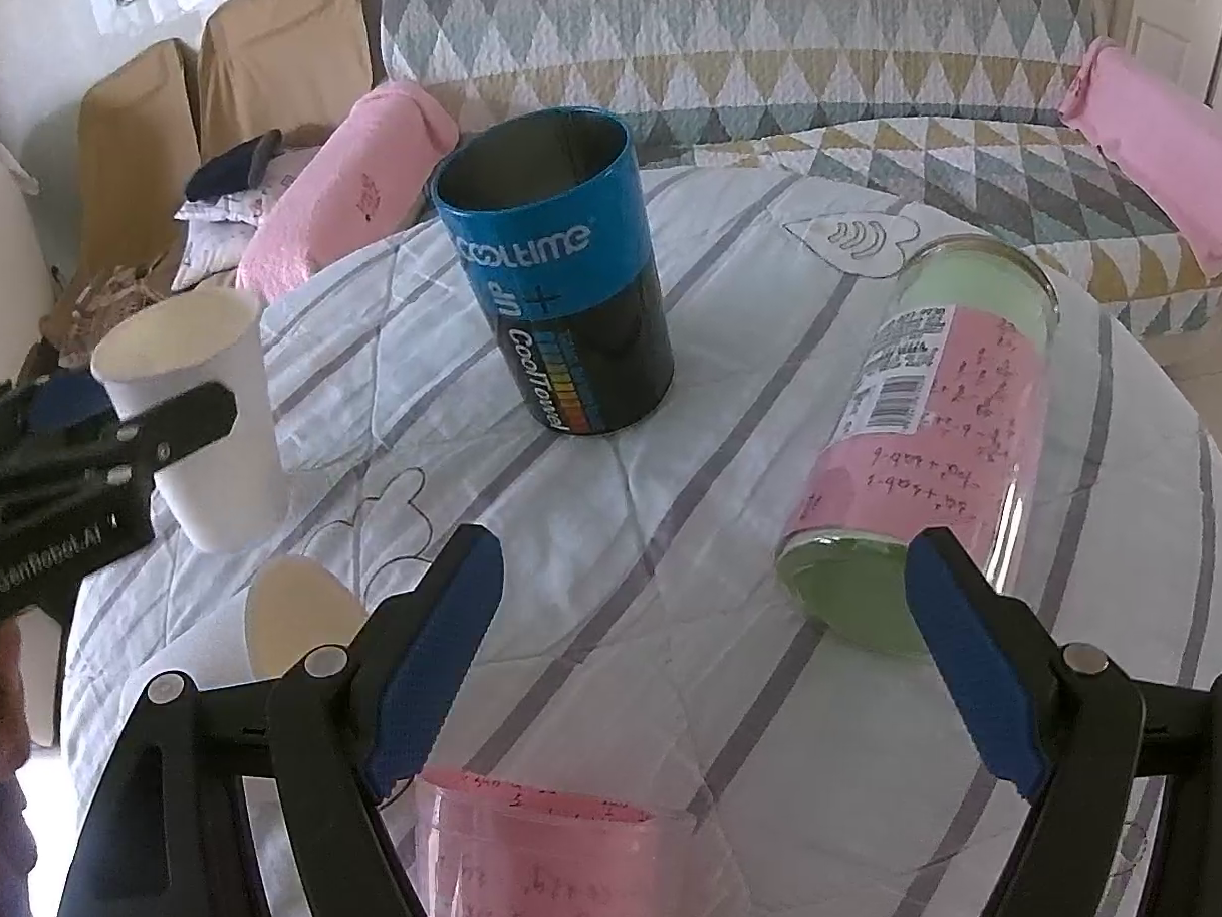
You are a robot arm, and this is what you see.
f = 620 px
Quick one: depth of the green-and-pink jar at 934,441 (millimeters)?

approximately 147 mm

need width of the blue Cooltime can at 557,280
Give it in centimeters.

approximately 6 cm

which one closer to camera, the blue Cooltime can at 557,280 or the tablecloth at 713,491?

the blue Cooltime can

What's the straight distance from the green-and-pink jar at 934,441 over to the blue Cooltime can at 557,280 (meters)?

approximately 0.11 m

